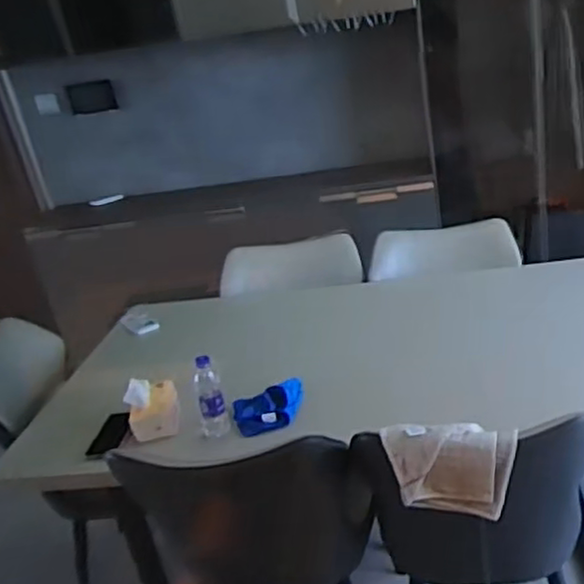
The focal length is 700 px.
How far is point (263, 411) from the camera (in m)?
1.498
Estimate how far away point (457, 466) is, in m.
1.159
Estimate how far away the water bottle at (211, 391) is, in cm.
148.1
